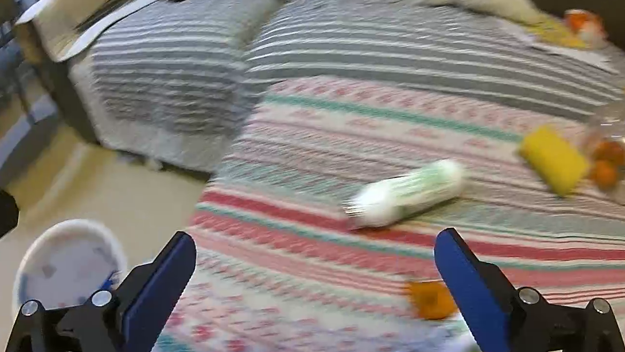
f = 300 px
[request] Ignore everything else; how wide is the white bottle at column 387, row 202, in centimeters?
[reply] Maybe 3.4 cm.
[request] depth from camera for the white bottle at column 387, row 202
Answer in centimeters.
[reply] I'd say 23.8 cm.
